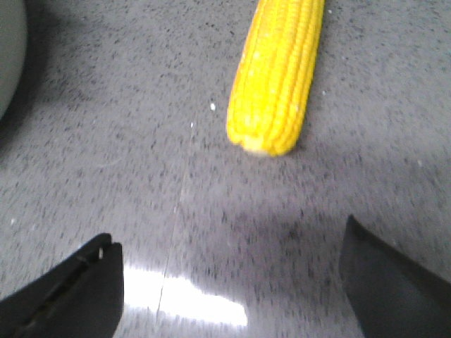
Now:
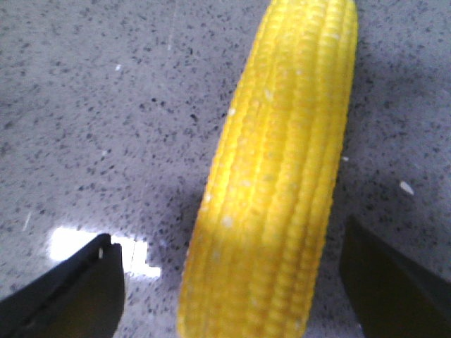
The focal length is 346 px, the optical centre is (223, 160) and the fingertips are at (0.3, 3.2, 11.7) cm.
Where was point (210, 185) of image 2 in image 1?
[245, 46]
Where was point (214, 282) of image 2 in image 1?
[250, 85]
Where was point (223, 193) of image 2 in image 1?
[253, 45]
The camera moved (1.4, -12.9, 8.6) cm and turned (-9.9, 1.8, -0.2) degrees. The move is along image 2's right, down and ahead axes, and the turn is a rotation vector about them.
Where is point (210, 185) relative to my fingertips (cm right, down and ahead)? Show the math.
Match in image 1: (245, 46)
Lens distortion: small
With the camera's turn undone = (245, 46) rotated by (9.9, -1.8, 0.2) degrees = (236, -25)
Shift in y = -25 - 185 = -210 px
Pixels from centre = -25 - 160 = -185 px
Depth = (focal length × move down - pixels from centre × move ahead) / shift = (346 × (-12.9) - (-185) × 8.6) / (-210) = (-4463.4 - (-1591)) / (-210) = -2872.4 / (-210) = 13.7 cm
Right of the camera = (x - centre x) × depth / focal length = (210 - 223) × 13.7 / 346 = -0.5 cm
Down from the camera = (y - centre y) × depth / focal length = (185 - 160) × 13.7 / 346 = 1.0 cm
From the fingertips = (right, down, depth) - fingertips = (-0.5, 1.0, 13.7) - (0.3, 3.2, 11.7) = (-0.8, -2.2, 2.0) cm
Between the fingers? no
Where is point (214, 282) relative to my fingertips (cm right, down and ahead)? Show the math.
Match in image 1: (250, 85)
Lens distortion: small
With the camera's turn undone = (250, 85) rotated by (9.9, -1.8, 0.2) degrees = (241, 20)
Shift in y = 20 - 282 = -262 px
Pixels from centre = 20 - 160 = -140 px
Depth = (focal length × move down - pixels from centre × move ahead) / shift = (346 × (-12.9) - (-140) × 8.6) / (-262) = (-4463.4 - (-1204)) / (-262) = -3259.4 / (-262) = 12.4 cm
Right of the camera = (x - centre x) × depth / focal length = (214 - 223) × 12.4 / 346 = -0.3 cm
Down from the camera = (y - centre y) × depth / focal length = (282 - 160) × 12.4 / 346 = 4.4 cm
From the fingertips = (right, down, depth) - fingertips = (-0.3, 4.4, 12.4) - (0.3, 3.2, 11.7) = (-0.6, 1.2, 0.7) cm
Between the fingers? maybe
